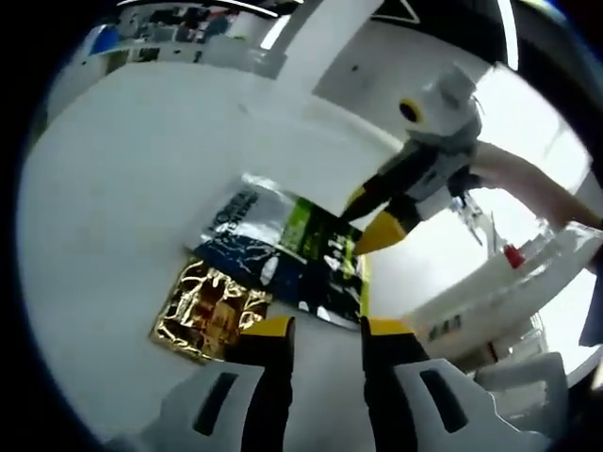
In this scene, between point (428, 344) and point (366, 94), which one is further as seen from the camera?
point (366, 94)

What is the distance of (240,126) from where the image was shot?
10.26 inches

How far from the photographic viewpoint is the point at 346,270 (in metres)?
0.179

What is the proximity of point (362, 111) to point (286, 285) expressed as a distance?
9.292 feet

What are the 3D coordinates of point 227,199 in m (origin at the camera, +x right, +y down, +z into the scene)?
(-0.082, -0.029, 0.162)

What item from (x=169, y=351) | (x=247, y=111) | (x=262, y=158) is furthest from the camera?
(x=247, y=111)

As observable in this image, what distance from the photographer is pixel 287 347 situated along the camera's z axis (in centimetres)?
7.5

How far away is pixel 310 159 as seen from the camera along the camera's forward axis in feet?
0.972

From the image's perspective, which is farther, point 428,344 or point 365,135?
point 365,135

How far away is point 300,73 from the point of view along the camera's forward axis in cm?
194.1

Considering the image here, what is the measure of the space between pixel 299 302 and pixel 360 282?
68 mm

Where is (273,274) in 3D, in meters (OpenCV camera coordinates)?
(-0.033, 0.031, 0.139)

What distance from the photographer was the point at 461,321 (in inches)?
3.75

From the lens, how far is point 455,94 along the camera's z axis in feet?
0.332

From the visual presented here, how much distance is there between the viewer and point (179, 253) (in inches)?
4.31

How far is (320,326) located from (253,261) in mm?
67

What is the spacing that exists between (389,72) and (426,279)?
9.223ft

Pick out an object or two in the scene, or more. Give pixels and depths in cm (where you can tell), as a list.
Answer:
- white table (122,188)
- gold packet (209,309): 9.9 cm
- sachet (283,247): 15.9 cm
